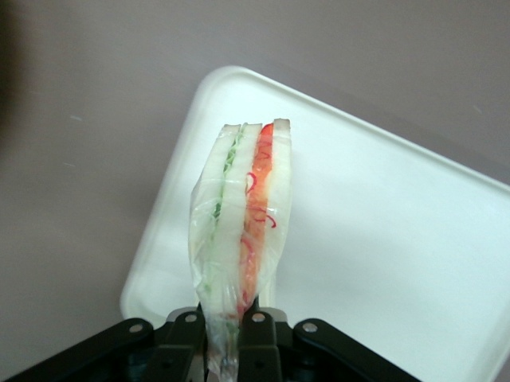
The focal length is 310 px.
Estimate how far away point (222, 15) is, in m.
0.269
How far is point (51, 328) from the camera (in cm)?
30.8
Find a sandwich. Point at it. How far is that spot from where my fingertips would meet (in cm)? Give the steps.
Where the fingertips would meet: at (234, 294), depth ≈ 16.3 cm
Sandwich: at (239, 231), depth ≈ 13.1 cm
Forward = object depth − fingertip depth = 13.1 − 16.3 = -3.2 cm
Right of the fingertips ≈ 0.5 cm
Down from the fingertips ≈ -3.7 cm
Straight-line distance = √(forward² + right² + down²) = √((-3.2)² + 0.5² + (-3.7)²) = 4.9 cm
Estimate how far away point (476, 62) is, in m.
0.280
